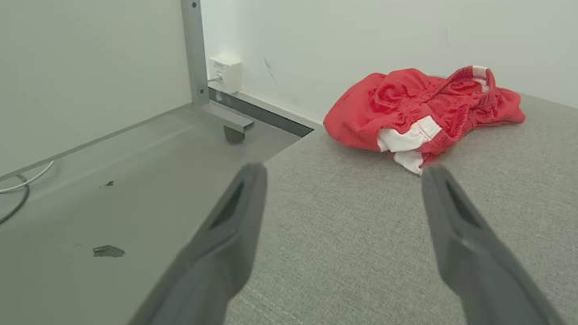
Estimate depth: the spot at 294,57.
(a) 97.7 cm
(b) 180.4 cm
a
Identify the one closer to the camera: the spot at 173,196 or the spot at 552,52.
(a) the spot at 173,196
(b) the spot at 552,52
b
Which has the larger depth value, the spot at 569,85 or the spot at 49,41?
(a) the spot at 569,85
(b) the spot at 49,41
b
Pick the nearer of the spot at 244,114 and the spot at 351,103.
(a) the spot at 351,103
(b) the spot at 244,114
a
Estimate the real-world distance between the spot at 173,196 and the spot at 49,41.
(a) 37.1 cm
(b) 20.4 cm
a
